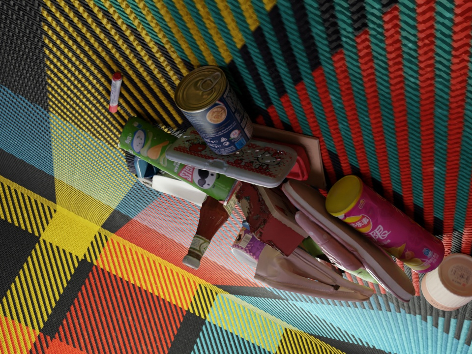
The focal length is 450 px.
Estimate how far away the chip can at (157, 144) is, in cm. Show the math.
Edge pixels: (123, 128), (233, 190)
Real size across the line of sight ≈ 23.6 cm
Apparent size = sqrt((233 - 123)^2 + (190 - 128)^2) = 126 px
Distance from the camera = focal length * real size / apparent size = 450 * 23.6 / 126 = 84.3 cm
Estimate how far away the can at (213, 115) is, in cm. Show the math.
Edge pixels: (189, 73), (240, 149)
Real size across the line of sight ≈ 12.9 cm
Apparent size = sqrt((240 - 189)^2 + (149 - 73)^2) = 92 px
Distance from the camera = focal length * real size / apparent size = 450 * 12.9 / 92 = 63.1 cm
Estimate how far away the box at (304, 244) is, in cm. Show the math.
Edge pixels: (243, 221), (322, 252)
Real size across the line of sight ≈ 19.1 cm
Apparent size = sqrt((322 - 243)^2 + (252 - 221)^2) = 85 px
Distance from the camera = focal length * real size / apparent size = 450 * 19.1 / 85 = 101.1 cm
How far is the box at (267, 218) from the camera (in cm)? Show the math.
Edge pixels: (242, 182), (296, 247)
Real size across the line of sight ≈ 15.1 cm
Apparent size = sqrt((296 - 242)^2 + (247 - 182)^2) = 85 px
Distance from the camera = focal length * real size / apparent size = 450 * 15.1 / 85 = 79.9 cm
